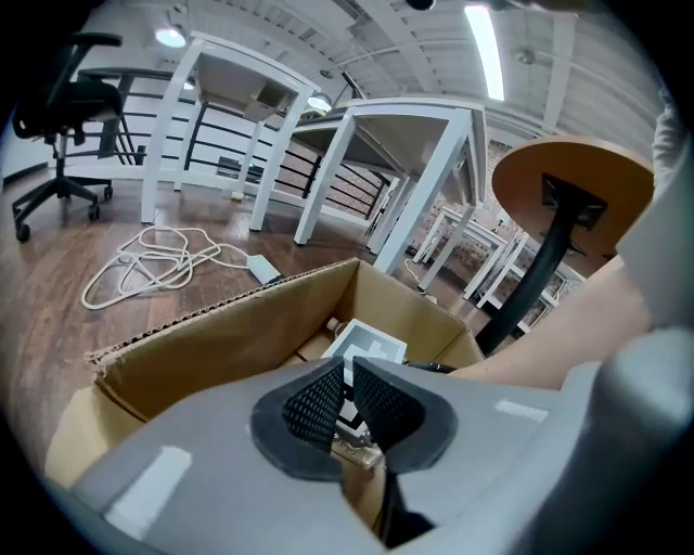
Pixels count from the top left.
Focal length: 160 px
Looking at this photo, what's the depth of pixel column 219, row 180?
48.2in
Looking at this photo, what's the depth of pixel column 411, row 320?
13.4in
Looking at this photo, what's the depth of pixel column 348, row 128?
22.9in
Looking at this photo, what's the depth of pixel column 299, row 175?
70.2in
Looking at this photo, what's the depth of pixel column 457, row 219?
60.1in
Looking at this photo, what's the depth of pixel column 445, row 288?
56.8in
